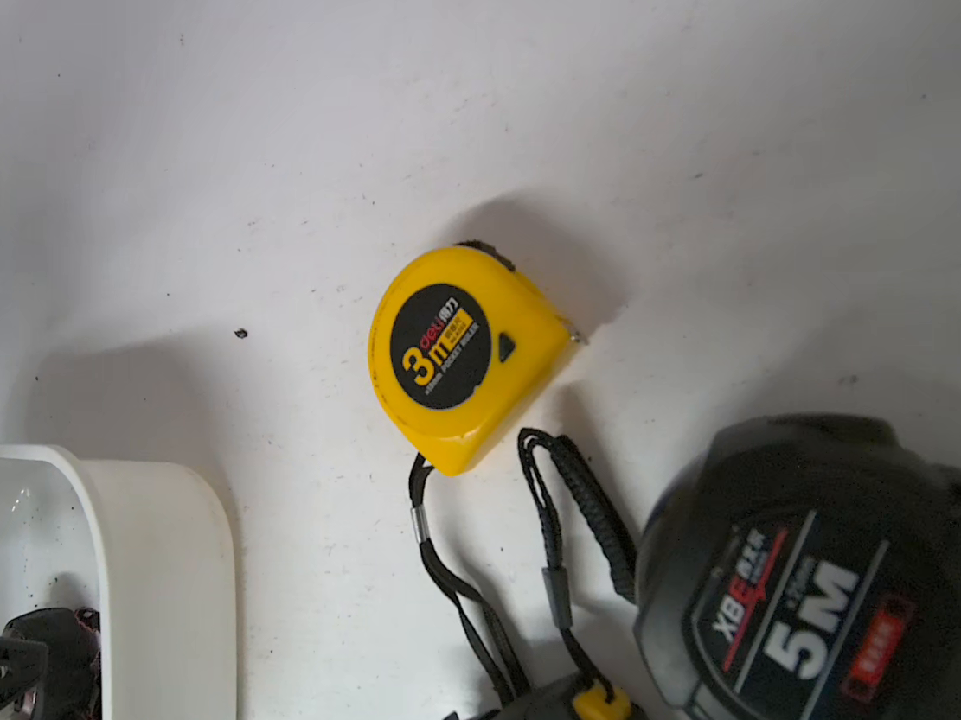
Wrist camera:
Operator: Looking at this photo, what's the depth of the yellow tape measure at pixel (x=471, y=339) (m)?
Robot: About 0.169 metres
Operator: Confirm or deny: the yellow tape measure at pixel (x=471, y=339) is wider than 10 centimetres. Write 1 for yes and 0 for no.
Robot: 0
